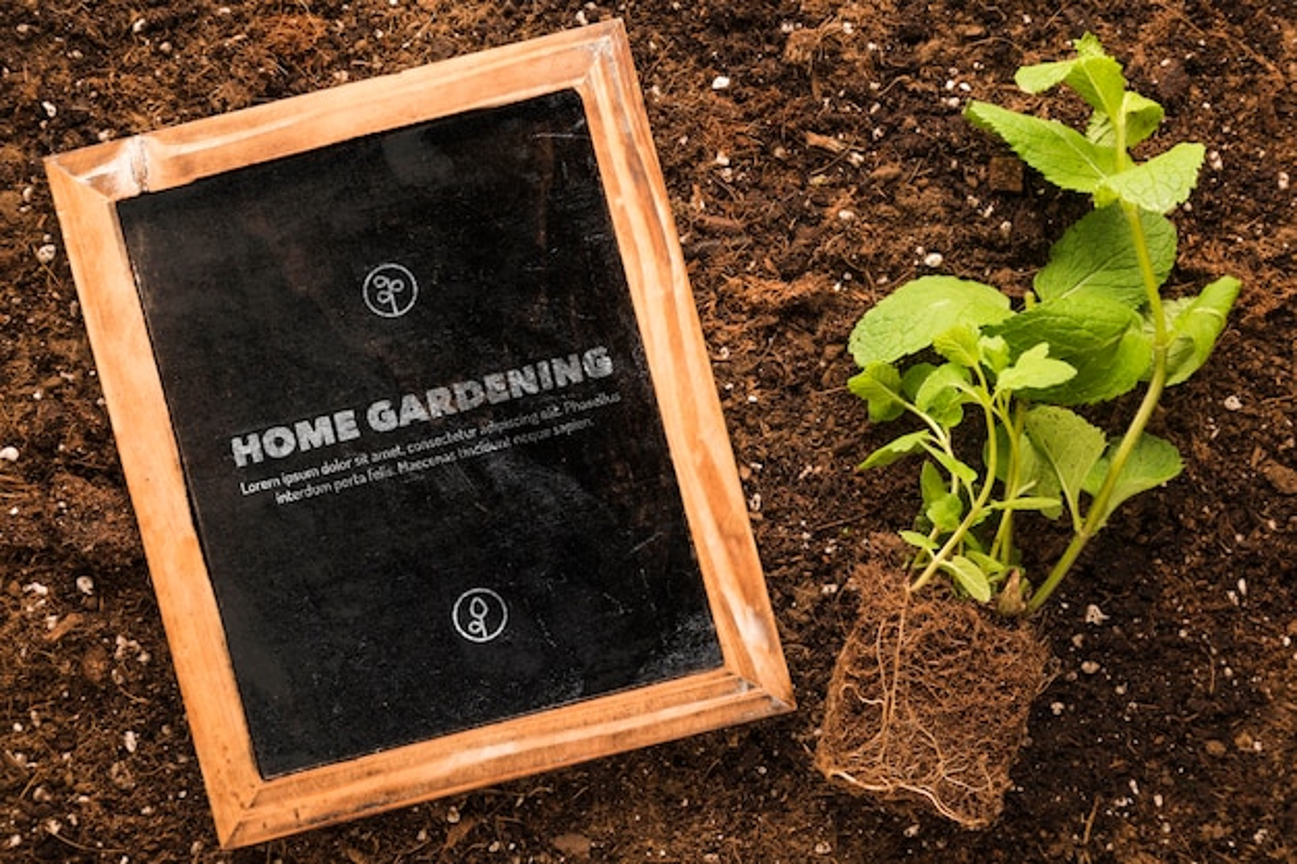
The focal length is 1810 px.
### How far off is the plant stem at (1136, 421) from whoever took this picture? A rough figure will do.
It's roughly 0.55 m from the lens.

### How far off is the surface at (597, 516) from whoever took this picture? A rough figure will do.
It's roughly 0.57 m from the lens.

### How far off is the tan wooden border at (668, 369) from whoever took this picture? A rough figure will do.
It's roughly 0.57 m from the lens.

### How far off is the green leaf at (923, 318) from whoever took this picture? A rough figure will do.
It's roughly 0.55 m from the lens.

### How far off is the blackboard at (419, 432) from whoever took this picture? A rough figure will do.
It's roughly 0.57 m from the lens.

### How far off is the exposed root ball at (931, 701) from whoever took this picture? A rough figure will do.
It's roughly 0.55 m from the lens.

